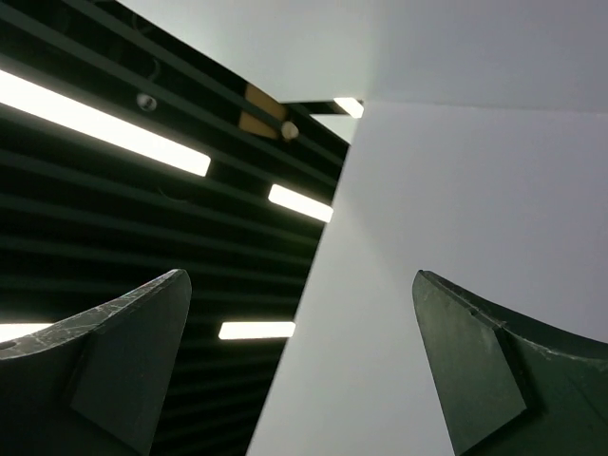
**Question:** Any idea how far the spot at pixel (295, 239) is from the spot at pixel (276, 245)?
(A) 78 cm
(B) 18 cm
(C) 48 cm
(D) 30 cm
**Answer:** B

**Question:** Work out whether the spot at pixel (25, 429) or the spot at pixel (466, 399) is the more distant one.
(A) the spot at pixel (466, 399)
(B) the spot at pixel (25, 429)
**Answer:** A

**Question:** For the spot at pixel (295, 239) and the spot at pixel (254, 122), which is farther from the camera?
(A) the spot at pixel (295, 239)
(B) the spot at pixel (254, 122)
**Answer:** A

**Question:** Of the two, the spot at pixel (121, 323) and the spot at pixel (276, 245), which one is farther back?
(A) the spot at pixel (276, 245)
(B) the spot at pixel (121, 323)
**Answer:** A

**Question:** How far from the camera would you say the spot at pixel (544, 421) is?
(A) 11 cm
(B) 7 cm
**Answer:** B

